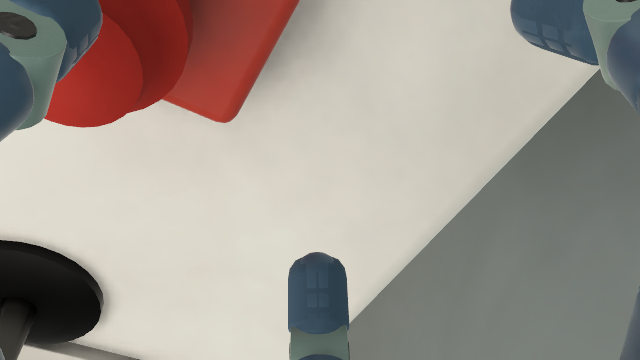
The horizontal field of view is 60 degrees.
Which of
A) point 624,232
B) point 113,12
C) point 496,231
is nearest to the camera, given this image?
point 113,12

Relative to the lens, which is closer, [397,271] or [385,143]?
[385,143]

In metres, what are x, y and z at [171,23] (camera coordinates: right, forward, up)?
(-0.047, 0.175, 0.049)

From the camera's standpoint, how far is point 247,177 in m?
0.339

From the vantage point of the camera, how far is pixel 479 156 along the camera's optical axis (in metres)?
0.334

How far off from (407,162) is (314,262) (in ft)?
0.598

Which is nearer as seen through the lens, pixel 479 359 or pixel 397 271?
pixel 397 271

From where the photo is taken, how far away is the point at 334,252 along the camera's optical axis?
386 millimetres

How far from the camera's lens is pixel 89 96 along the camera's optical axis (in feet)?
0.525

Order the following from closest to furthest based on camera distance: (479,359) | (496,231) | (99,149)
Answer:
(99,149), (479,359), (496,231)

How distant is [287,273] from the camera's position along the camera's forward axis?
1.310 ft

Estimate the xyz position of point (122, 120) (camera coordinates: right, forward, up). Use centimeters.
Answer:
(-11.0, 30.9, 3.3)

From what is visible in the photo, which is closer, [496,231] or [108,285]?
[108,285]

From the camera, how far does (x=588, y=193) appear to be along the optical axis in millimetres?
909

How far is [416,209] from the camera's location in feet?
1.186

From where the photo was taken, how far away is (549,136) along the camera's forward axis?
3.416ft

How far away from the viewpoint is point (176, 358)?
46.7cm

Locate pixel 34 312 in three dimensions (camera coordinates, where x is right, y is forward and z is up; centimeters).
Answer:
(-20.1, 39.1, -9.3)

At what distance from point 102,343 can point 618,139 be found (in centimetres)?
81.7

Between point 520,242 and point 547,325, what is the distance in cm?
17.0

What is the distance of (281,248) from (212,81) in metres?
0.170

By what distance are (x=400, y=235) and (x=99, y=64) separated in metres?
0.260

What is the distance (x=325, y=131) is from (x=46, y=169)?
16.8 centimetres
